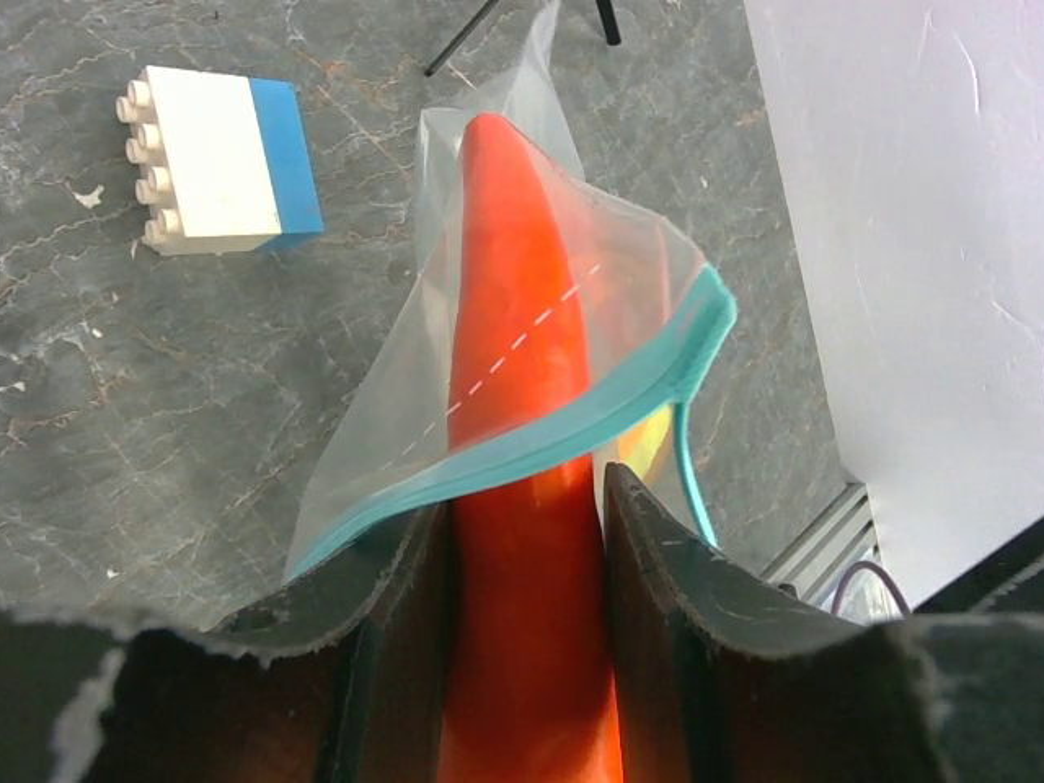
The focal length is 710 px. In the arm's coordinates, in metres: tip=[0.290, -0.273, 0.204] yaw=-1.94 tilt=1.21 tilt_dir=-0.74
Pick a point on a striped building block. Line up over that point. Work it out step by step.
Striped building block: at (219, 145)
Where the gripper would land: (205, 501)
Offset right in the image ≈ -0.018 m
Offset up in the image ≈ 0.136 m
Image right, in the arm's axes = (cos(yaw), sin(yaw)) = (cos(-1.94), sin(-1.94)) = (-0.361, -0.933)
Image up, in the arm's axes = (-sin(yaw), cos(yaw)) = (0.933, -0.361)
Move = offset right * image right + offset up * image up = -0.018 * (-0.361, -0.933) + 0.136 * (0.933, -0.361) = (0.133, -0.032) m
New position = tip + move = (0.290, -0.273) + (0.133, -0.032) = (0.423, -0.305) m
Distance to move = sqrt(0.133^2 + (-0.032)^2) = 0.137 m
Lined up before moving (within 0.02 m)? 0.137 >= 0.02, so no
